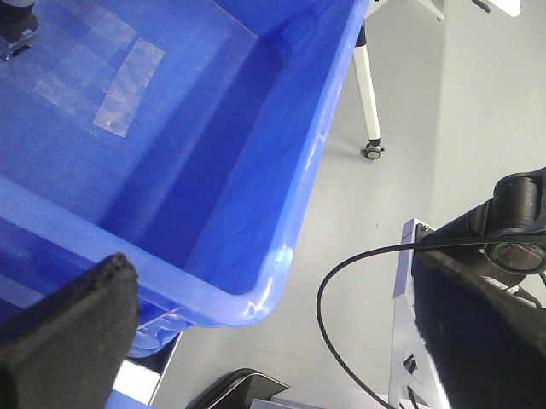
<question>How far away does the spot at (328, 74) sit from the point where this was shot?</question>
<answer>Roughly 33.2 centimeters</answer>
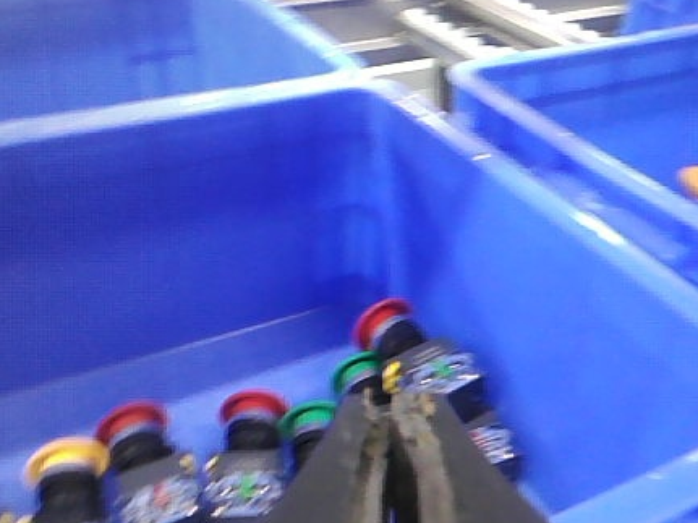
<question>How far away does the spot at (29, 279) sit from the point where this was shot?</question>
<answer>Roughly 44.0 centimeters</answer>
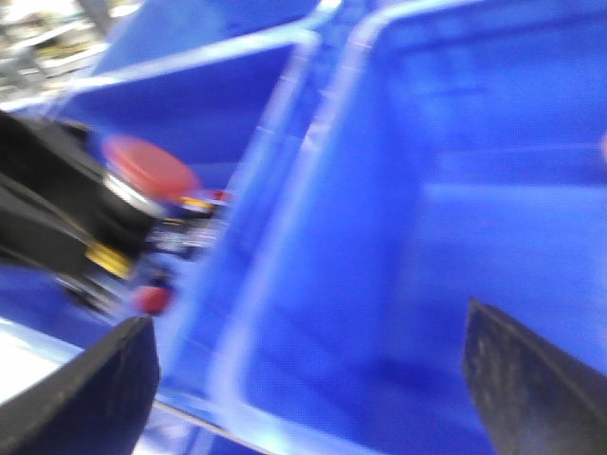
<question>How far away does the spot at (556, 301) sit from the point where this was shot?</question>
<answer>Roughly 35.2 centimeters</answer>
